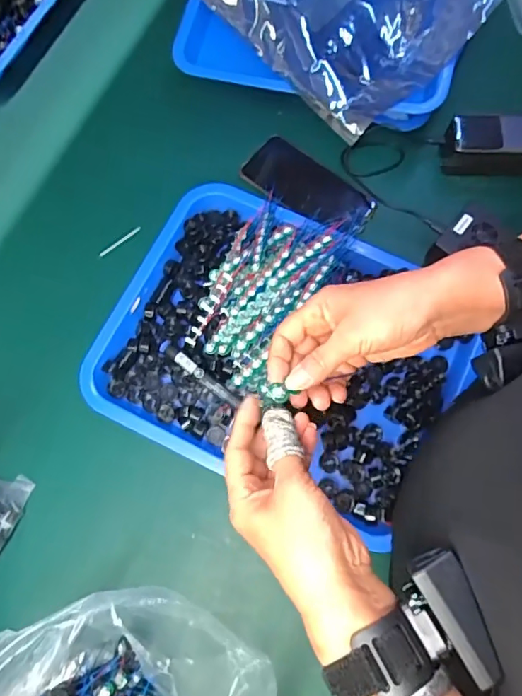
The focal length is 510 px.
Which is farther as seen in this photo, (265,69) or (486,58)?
(486,58)

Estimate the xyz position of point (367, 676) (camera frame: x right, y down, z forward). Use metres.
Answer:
(0.054, 0.166, 0.257)

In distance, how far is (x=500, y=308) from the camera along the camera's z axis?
347mm

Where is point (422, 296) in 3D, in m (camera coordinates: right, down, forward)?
(0.110, -0.035, 0.346)

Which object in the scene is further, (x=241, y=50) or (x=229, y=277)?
(x=241, y=50)

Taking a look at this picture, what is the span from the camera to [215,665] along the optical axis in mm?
454

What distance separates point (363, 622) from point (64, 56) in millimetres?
869

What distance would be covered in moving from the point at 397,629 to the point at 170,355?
0.35 m

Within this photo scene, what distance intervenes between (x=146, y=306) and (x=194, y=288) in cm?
5.8

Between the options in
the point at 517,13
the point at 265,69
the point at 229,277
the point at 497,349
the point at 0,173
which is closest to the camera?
the point at 497,349

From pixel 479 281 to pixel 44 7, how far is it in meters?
0.67

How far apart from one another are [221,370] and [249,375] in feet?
0.11

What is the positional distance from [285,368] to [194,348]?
8.17 inches

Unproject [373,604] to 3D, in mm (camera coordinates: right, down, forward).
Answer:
(63, 144, 285)

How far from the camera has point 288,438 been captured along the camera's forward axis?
1.143ft

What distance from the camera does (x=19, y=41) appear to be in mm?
645

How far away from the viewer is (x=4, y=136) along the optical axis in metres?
0.76

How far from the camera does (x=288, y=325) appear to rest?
383 millimetres

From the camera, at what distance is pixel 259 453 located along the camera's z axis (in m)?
0.38

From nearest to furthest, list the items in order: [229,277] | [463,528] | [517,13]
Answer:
1. [463,528]
2. [229,277]
3. [517,13]

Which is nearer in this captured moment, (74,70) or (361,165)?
(361,165)

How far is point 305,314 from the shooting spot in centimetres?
37.7

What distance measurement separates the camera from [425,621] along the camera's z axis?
11.24 inches
